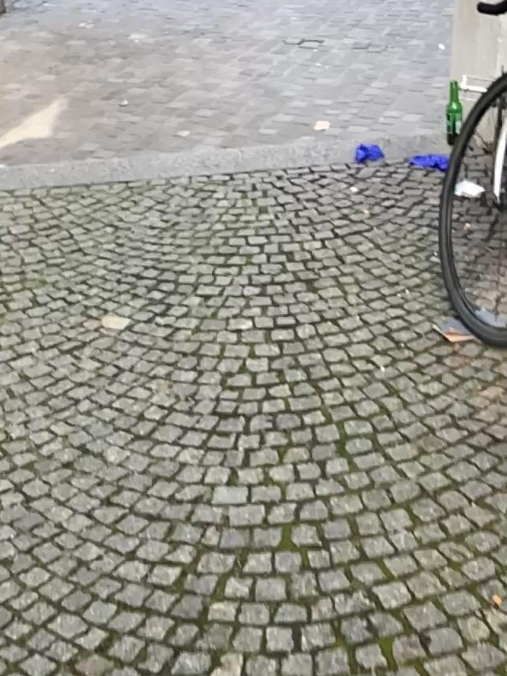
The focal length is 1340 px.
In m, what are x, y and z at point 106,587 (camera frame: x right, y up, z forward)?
(-0.27, -0.45, 2.46)

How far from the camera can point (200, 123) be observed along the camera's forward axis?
194 inches

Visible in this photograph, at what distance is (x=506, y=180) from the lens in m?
3.82

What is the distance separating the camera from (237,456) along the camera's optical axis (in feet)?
9.35

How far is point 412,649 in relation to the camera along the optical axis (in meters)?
2.24

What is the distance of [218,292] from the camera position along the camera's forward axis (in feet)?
11.8

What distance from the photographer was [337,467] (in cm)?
277

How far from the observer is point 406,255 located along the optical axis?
12.3 ft

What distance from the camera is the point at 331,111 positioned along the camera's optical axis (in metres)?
4.95

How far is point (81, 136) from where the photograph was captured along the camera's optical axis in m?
4.87
